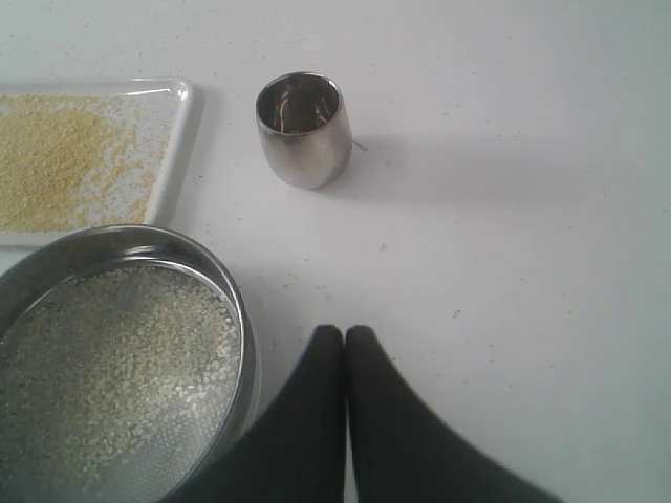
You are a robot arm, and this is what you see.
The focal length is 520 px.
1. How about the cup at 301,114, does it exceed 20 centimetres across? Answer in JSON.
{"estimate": false}
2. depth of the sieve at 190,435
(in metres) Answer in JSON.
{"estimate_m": 0.312}
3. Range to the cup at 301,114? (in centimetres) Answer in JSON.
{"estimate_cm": 44.0}
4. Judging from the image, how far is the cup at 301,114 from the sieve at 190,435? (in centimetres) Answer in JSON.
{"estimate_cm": 26.2}
